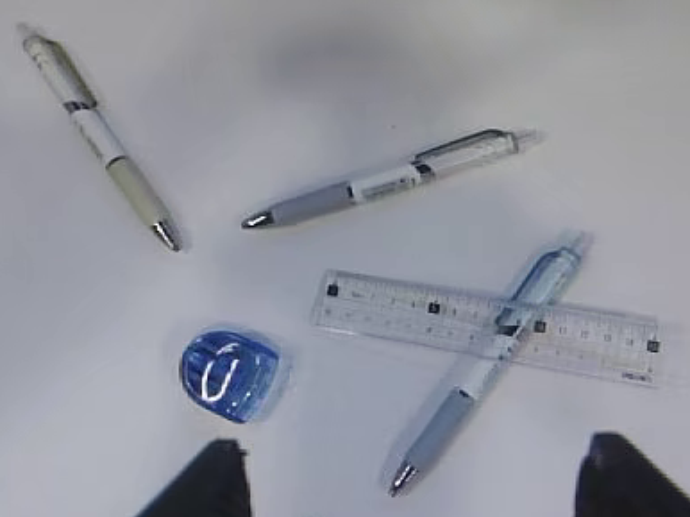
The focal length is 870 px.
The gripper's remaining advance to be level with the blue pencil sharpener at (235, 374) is 24 cm.
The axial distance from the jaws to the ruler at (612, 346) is 25 cm.
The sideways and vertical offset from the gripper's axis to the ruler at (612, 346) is 10 cm right and 12 cm down.
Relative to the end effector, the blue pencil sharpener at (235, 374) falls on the left.
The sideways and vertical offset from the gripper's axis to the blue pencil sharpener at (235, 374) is 7 cm left and 13 cm down.
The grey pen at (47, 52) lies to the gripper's left.
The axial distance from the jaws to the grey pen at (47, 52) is 36 cm.
